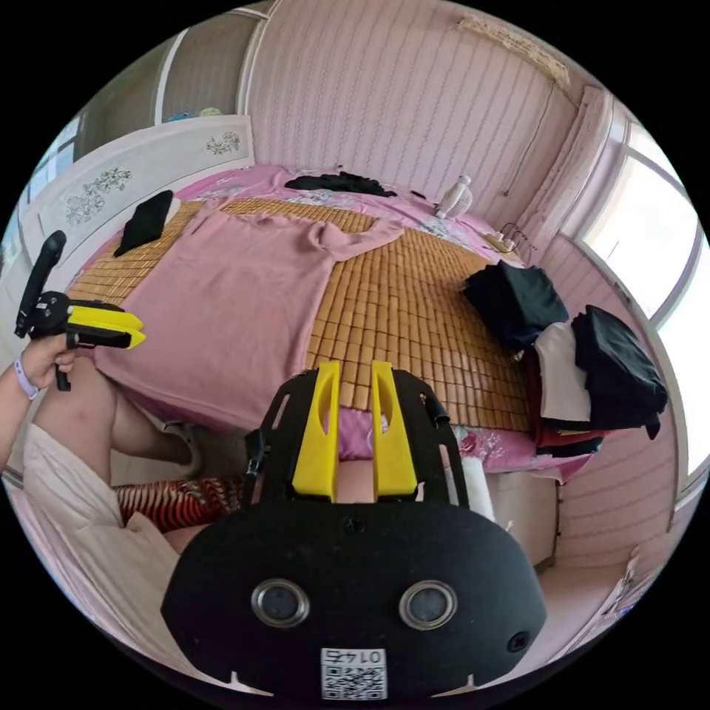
Which is nearest the camera out of the spot at pixel (x=269, y=269) and the spot at pixel (x=268, y=361)? Answer in a sentence. -> The spot at pixel (x=268, y=361) sits closer.
What's the camera depth reading for the spot at pixel (x=390, y=341)? Roughly is fine. Tell me briefly. -> Roughly 18 inches.
How long would a straight line from the spot at pixel (x=404, y=194) to the spot at pixel (x=269, y=269) be? Roughly is fine. Tell me briefly. -> Best guess: 60 inches.
At what distance from the camera does the spot at pixel (x=204, y=410) appear? Roughly is fine. Tell me briefly. -> 12 inches, roughly.
How far into the scene is the spot at pixel (x=206, y=493), counting from the camera? Roughly is fine. Answer in a sentence. -> The spot at pixel (x=206, y=493) sits about 12 inches away.
The spot at pixel (x=416, y=320) or the spot at pixel (x=404, y=194), which one's closer? Tell me briefly. -> The spot at pixel (x=416, y=320), I think.
